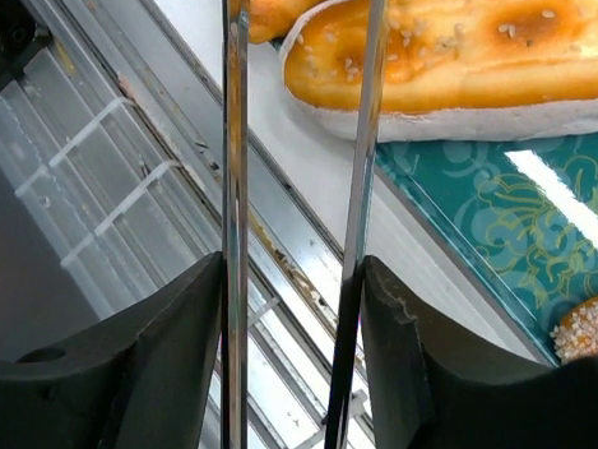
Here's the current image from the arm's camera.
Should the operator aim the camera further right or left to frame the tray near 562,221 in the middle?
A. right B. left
A

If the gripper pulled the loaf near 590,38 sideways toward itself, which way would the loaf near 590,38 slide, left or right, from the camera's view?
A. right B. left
B

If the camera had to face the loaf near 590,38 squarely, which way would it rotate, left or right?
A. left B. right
B

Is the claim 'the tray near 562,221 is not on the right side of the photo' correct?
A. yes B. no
B

